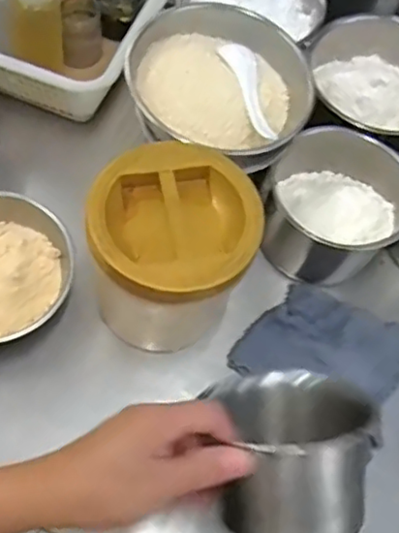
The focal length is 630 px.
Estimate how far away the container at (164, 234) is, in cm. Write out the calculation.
Endpoints: (174, 141), (174, 351)
Physical size: about 19.4 cm
Size in the image = 351 - 141 = 210 px
Depth = focal length * physical size / size in the image = 630 * 19.4 / 210 = 58.2 cm
